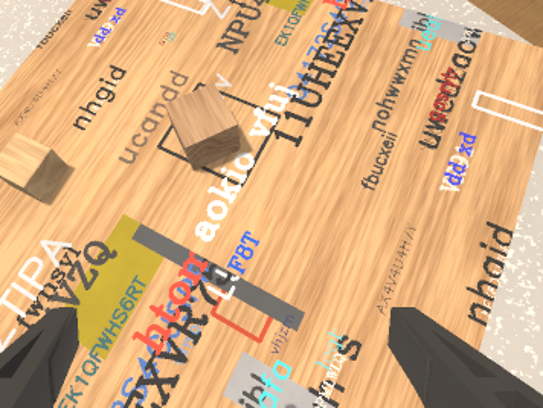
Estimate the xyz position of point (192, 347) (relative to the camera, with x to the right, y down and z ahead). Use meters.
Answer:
(-0.057, 0.099, 0.327)

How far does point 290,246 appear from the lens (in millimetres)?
352

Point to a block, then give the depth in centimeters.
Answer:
(203,126), 33.6 centimeters

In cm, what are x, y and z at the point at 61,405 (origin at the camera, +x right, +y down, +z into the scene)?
(-14.5, 13.7, 31.2)

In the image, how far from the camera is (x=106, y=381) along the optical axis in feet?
1.043

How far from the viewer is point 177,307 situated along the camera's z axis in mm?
335

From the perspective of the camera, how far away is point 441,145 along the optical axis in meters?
0.381

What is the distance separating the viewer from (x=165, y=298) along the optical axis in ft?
1.105

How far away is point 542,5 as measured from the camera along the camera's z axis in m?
1.453

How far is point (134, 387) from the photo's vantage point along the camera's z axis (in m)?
0.317

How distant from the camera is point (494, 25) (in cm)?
42.4
